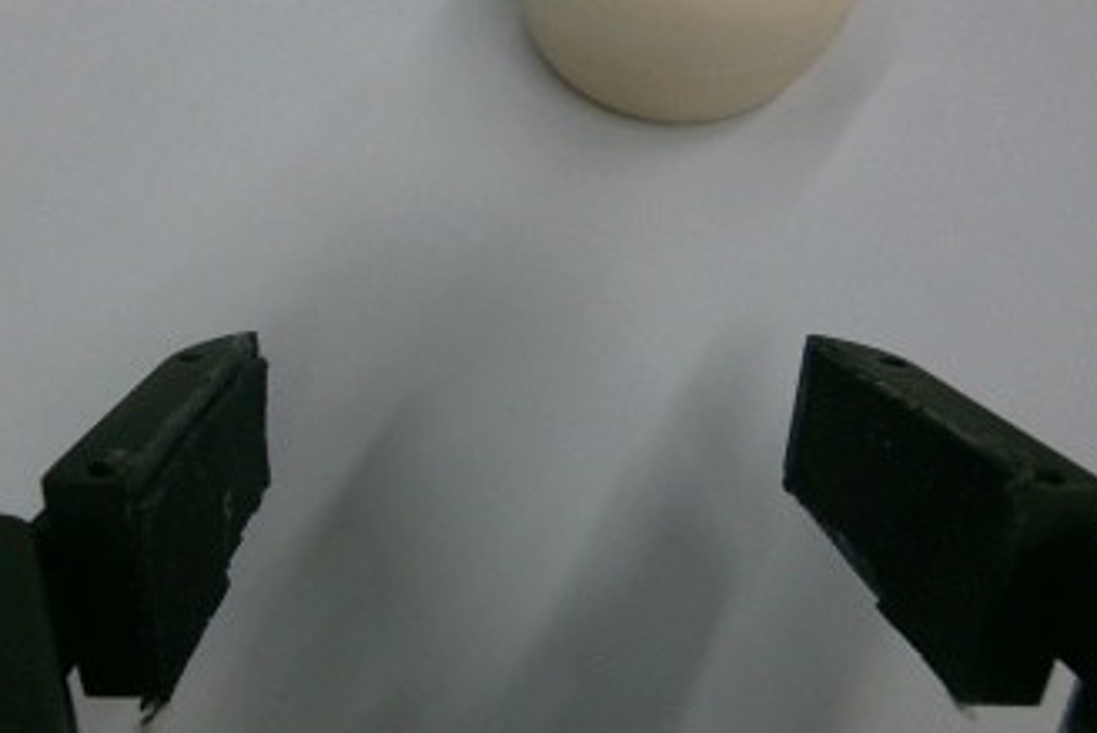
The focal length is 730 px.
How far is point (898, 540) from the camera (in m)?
0.073
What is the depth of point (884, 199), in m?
0.138
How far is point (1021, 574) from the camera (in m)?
0.061
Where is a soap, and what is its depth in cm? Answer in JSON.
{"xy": [697, 5], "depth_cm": 11.7}
